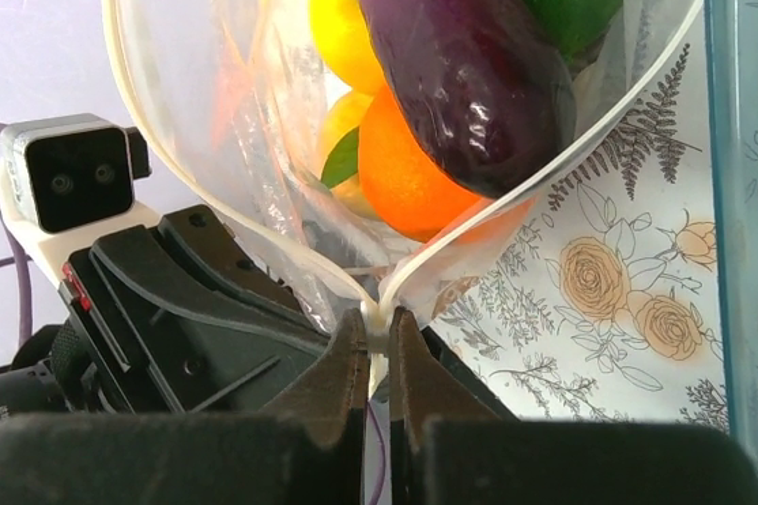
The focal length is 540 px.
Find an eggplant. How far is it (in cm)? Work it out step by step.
Position in the image: (478, 79)
Edges: (387, 76), (523, 4)
Apparent size = √((523 - 387)² + (76 - 4)²) = 154 px
True size ≈ 4.3 cm
Depth = focal length × true size / apparent size = 540 × 4.3 / 154 = 15.1 cm
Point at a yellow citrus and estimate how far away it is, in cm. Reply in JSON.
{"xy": [346, 116], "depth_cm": 23.6}
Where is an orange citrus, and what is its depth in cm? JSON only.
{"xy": [415, 198], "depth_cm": 19.6}
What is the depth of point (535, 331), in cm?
29.0
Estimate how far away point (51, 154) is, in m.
0.212
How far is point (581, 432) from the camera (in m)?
0.033
